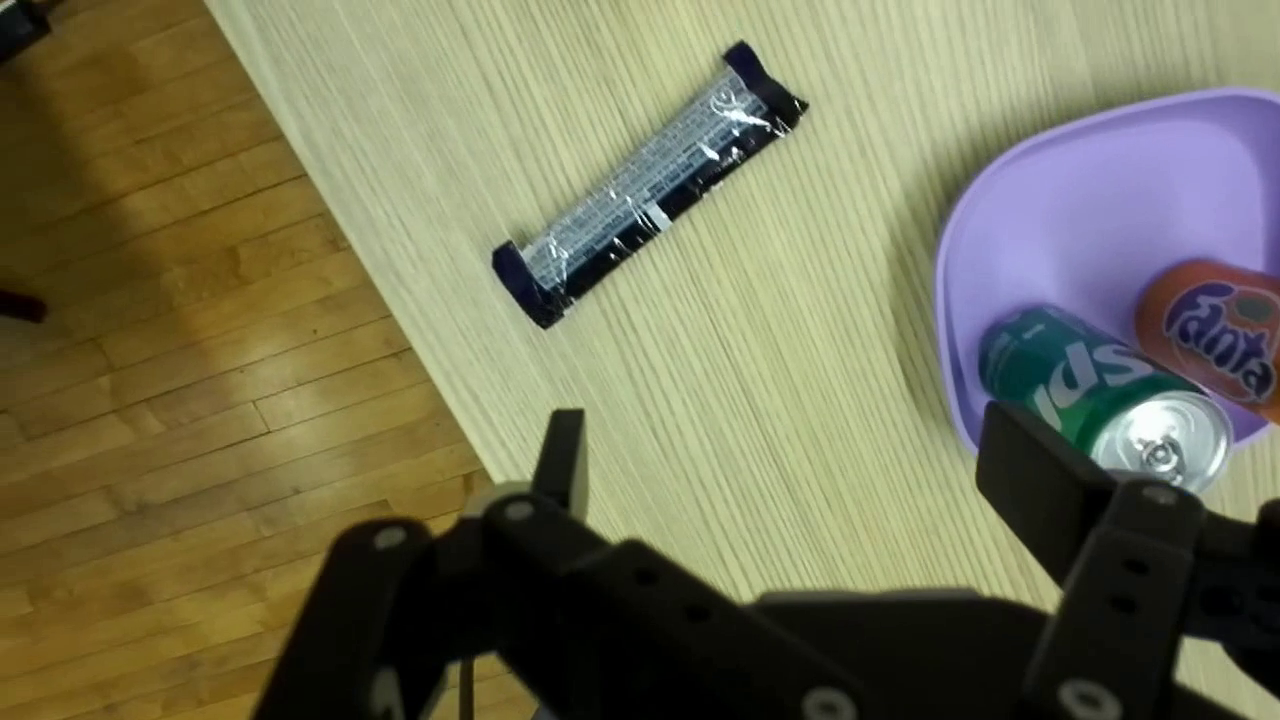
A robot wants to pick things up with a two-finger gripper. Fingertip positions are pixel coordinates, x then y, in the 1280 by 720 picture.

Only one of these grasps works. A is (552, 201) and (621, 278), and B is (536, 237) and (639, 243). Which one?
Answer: A

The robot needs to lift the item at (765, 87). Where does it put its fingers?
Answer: [[606, 143], [683, 237]]

